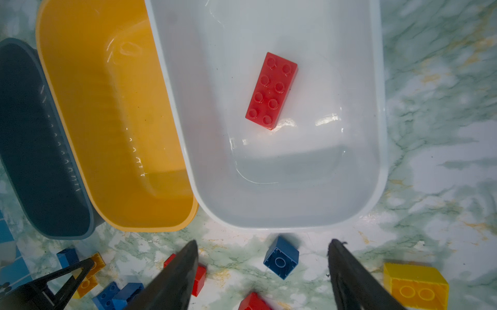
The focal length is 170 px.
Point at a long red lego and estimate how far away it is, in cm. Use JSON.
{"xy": [278, 71], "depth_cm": 16.7}
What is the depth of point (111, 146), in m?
0.239
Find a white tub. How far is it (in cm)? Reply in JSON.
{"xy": [301, 176], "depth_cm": 20.2}
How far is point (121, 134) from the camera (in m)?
0.252
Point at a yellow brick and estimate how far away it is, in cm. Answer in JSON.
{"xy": [416, 284], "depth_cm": 17.5}
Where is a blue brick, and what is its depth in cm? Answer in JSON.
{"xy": [282, 255], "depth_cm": 21.2}
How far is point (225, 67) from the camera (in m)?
0.198
